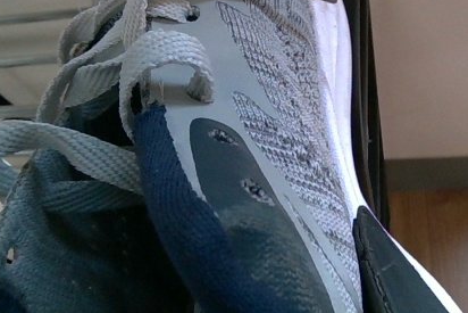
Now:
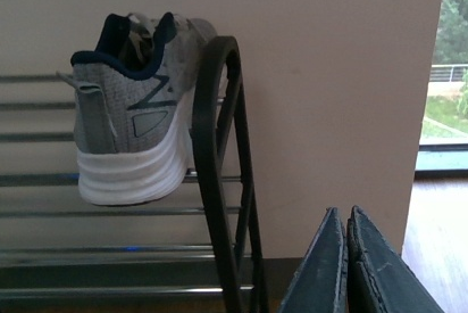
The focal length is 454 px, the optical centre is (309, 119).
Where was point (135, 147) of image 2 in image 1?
hidden
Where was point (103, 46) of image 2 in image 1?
hidden
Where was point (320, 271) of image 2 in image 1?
on the gripper
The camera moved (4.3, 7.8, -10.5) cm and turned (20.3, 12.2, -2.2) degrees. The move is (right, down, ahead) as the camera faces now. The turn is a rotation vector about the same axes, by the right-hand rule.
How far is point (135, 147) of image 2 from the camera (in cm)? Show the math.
Match in image 1: hidden, so can't triangulate
Depth ≈ 31.1 cm
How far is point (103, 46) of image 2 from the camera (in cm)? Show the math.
Match in image 1: hidden, so can't triangulate
Depth ≈ 34.7 cm
